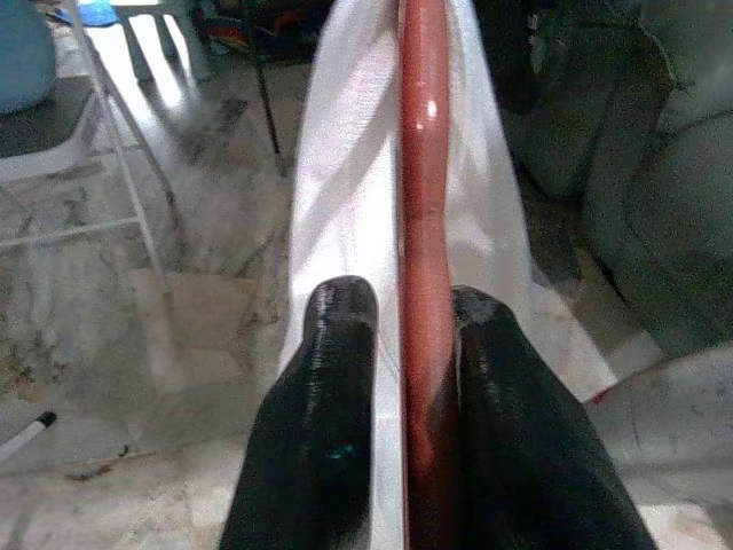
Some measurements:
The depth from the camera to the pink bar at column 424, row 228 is 8.9 cm.
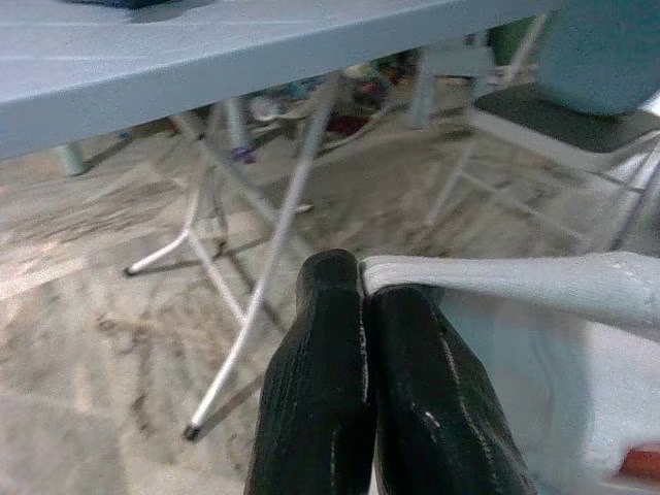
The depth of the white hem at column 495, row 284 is 8.0 cm.
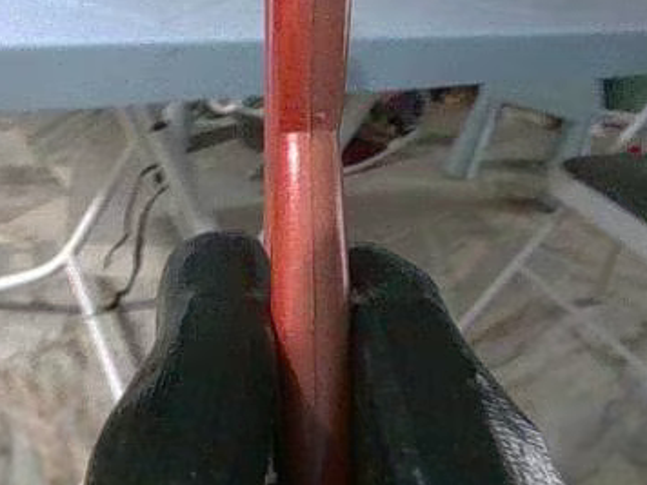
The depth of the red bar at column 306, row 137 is 8.4 cm.
